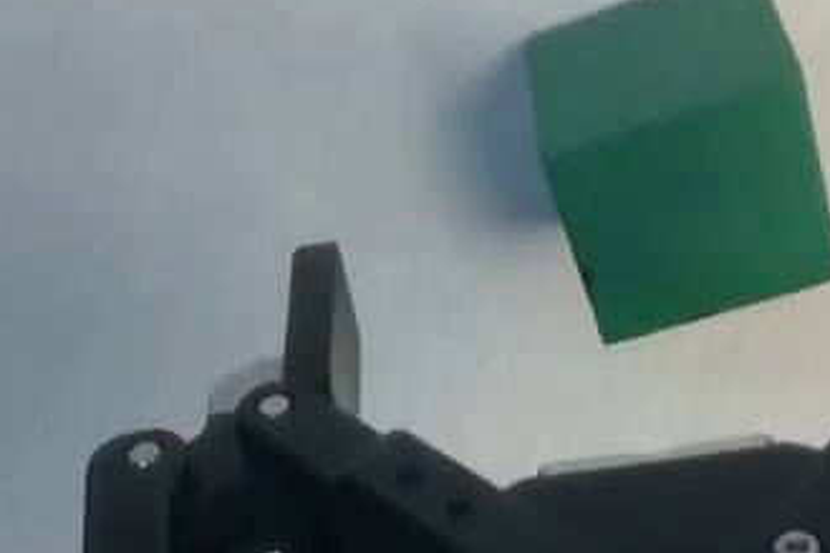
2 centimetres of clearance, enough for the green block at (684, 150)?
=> No
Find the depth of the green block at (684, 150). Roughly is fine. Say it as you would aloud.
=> Twenty-nine centimetres
